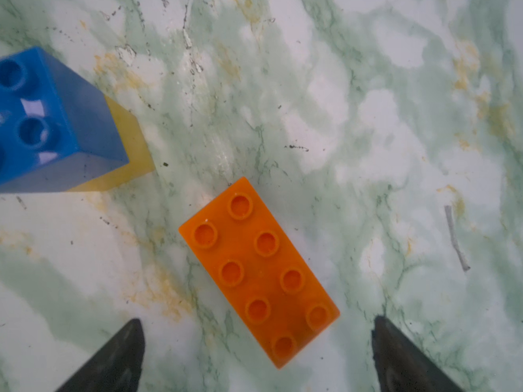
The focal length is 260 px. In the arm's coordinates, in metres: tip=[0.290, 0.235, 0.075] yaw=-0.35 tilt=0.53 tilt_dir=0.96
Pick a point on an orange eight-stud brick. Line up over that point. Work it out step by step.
Orange eight-stud brick: pixel (257, 270)
Going straight down, the gripper lands at: (261, 326)
Offset right in the picture: about -0.002 m
Offset up in the picture: about 0.020 m
Picture right, in the arm's axes = (cos(yaw), sin(yaw)) = (cos(-0.35), sin(-0.35)) = (0.939, -0.343)
Picture up, in the arm's axes = (-sin(yaw), cos(yaw)) = (0.343, 0.939)
Move = offset right * picture right + offset up * picture up = -0.002 * (0.939, -0.343) + 0.020 * (0.343, 0.939) = (0.005, 0.019) m
Target = tip + move = (0.290, 0.235) + (0.005, 0.019) = (0.295, 0.254) m
Distance to move = sqrt(0.005^2 + 0.019^2) = 0.01965 m
Already lined up (within 0.02 m)? 0.01965 < 0.02, so yes
